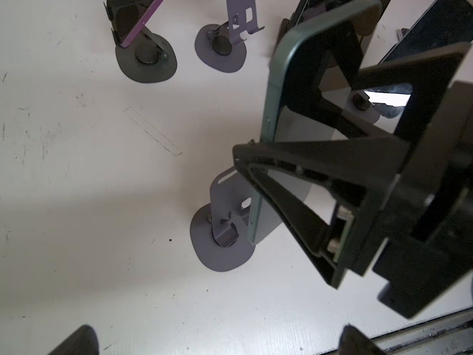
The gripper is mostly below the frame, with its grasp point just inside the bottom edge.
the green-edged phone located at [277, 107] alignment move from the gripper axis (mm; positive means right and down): (25, -74)
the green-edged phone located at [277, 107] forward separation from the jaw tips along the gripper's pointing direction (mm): 45
